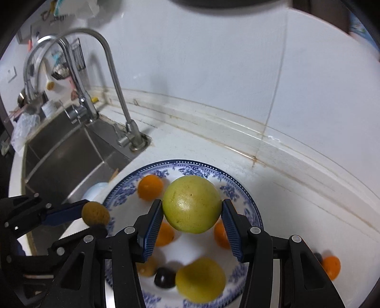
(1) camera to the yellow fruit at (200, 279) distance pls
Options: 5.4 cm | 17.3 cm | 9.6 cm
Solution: 9.6 cm
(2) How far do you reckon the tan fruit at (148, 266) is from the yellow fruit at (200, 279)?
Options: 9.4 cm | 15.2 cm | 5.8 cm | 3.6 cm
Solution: 5.8 cm
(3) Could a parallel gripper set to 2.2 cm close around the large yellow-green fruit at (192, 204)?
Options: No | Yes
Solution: No
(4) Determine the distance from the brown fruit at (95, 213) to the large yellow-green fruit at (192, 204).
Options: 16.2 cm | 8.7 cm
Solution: 8.7 cm
